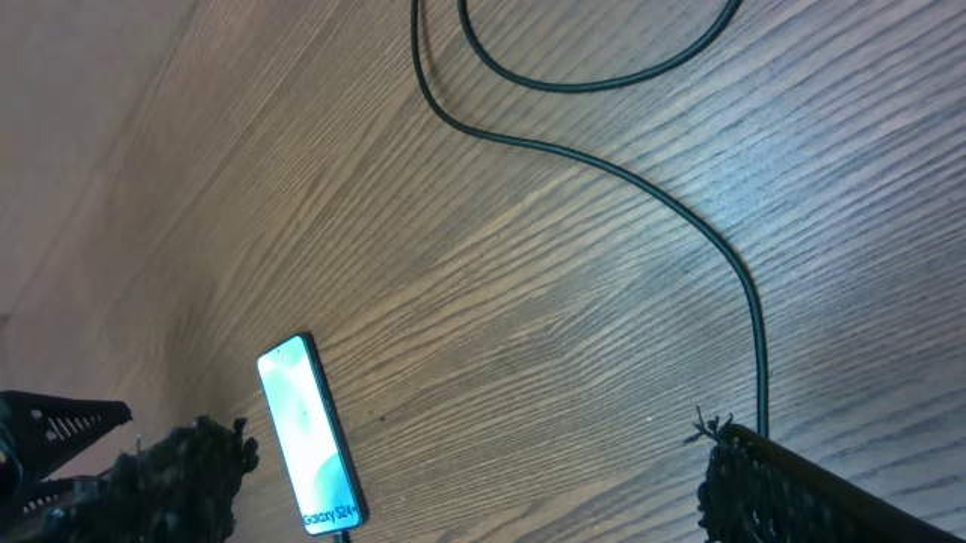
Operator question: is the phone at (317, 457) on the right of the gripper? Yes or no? no
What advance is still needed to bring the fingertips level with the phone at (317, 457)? approx. 223 mm
